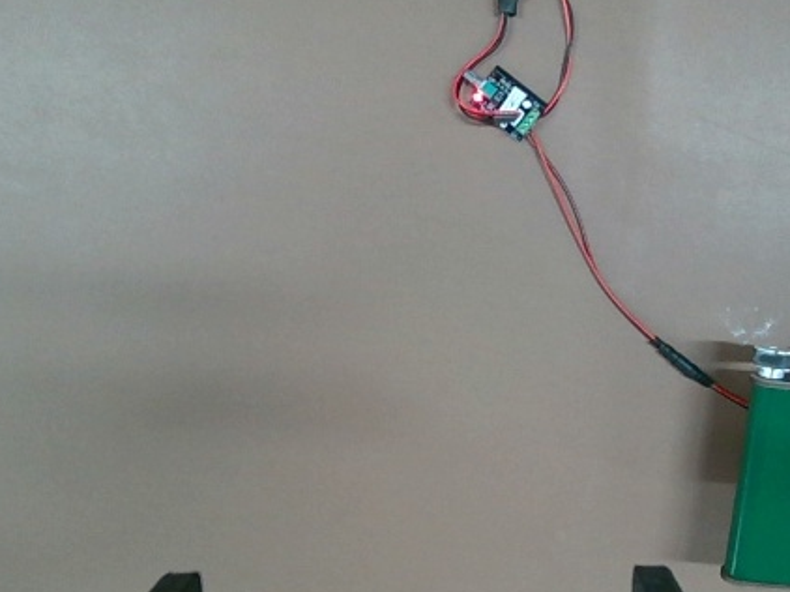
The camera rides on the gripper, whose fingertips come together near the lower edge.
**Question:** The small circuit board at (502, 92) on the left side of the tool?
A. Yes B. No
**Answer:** B

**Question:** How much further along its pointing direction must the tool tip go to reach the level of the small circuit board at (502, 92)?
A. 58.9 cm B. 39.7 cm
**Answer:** B

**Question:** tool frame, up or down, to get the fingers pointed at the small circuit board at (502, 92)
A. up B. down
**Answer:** A

